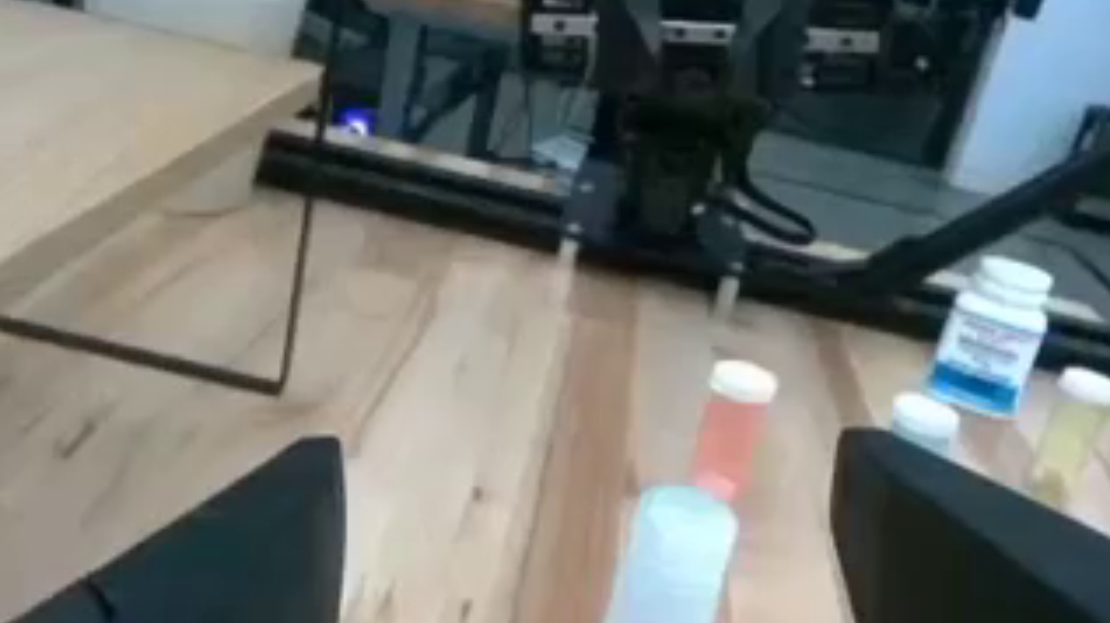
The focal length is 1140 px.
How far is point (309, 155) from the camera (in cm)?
78.8
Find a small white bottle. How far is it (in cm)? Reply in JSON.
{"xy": [999, 323], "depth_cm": 62.8}
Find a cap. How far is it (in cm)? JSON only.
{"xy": [740, 379], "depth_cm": 46.6}
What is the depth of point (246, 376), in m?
0.509
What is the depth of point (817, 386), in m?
0.638
